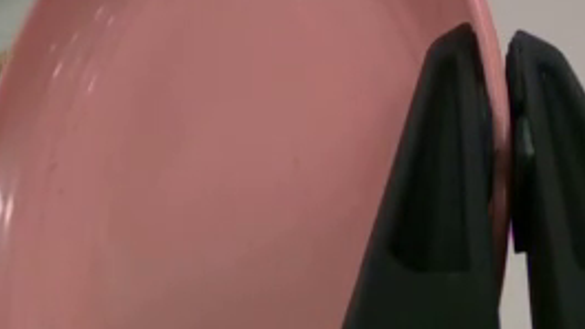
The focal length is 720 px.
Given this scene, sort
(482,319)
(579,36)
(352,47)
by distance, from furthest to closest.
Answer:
(579,36)
(352,47)
(482,319)

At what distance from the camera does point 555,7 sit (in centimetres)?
56.0

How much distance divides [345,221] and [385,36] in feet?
0.124

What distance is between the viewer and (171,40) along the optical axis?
0.602 ft

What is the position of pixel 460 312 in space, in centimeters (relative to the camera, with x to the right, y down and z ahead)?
(1.7, 1.5, 7.2)

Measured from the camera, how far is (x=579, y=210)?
0.084 metres

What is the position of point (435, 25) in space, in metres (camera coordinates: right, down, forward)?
(0.026, -0.025, 0.128)

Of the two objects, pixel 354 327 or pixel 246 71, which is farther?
pixel 246 71

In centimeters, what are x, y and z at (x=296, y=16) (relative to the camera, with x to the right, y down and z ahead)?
(0.1, -3.3, 15.8)

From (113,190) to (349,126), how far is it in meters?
0.074

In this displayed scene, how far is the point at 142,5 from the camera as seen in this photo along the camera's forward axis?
190mm

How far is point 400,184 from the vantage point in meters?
0.087

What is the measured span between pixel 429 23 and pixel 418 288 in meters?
0.068

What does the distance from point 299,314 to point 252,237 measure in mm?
21

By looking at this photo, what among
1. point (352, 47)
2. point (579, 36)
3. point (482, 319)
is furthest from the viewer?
point (579, 36)

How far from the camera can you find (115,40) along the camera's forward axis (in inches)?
7.69

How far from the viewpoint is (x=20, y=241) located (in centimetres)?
20.8

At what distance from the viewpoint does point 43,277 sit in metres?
0.203

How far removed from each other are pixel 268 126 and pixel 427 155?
0.074 metres

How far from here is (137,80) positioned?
7.50 inches

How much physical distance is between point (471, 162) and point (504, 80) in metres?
0.021

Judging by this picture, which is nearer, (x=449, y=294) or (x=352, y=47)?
(x=449, y=294)

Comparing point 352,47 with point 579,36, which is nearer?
point 352,47
